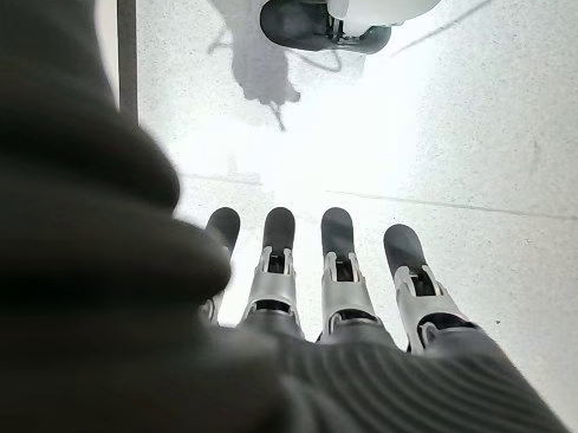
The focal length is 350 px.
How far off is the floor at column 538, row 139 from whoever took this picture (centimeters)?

51.3 cm

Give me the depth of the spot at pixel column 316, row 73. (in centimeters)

53.2 cm

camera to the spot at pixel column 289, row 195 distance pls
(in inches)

22.8 in

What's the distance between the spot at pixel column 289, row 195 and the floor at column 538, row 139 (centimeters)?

36.7 cm

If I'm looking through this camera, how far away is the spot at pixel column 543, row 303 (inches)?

22.4 in

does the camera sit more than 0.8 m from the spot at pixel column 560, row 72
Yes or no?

No

